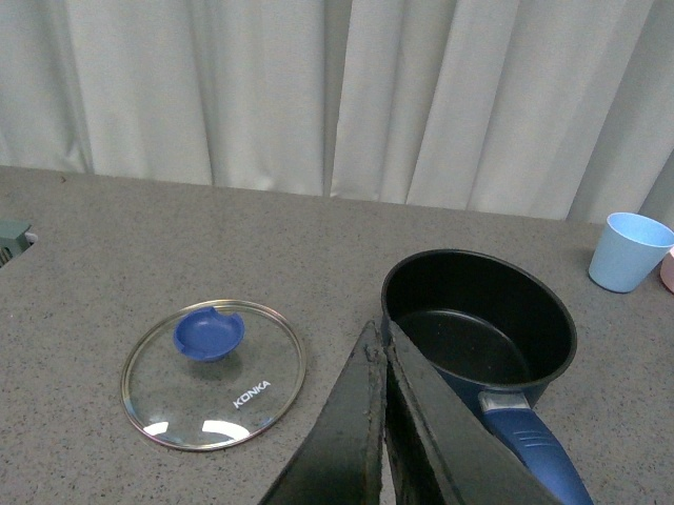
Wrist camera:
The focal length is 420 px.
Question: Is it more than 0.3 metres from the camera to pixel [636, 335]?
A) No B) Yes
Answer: B

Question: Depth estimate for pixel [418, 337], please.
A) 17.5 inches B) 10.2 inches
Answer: A

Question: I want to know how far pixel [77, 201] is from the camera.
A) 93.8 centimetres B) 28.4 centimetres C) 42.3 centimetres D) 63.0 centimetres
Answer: D

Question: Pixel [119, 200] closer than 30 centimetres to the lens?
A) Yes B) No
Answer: B

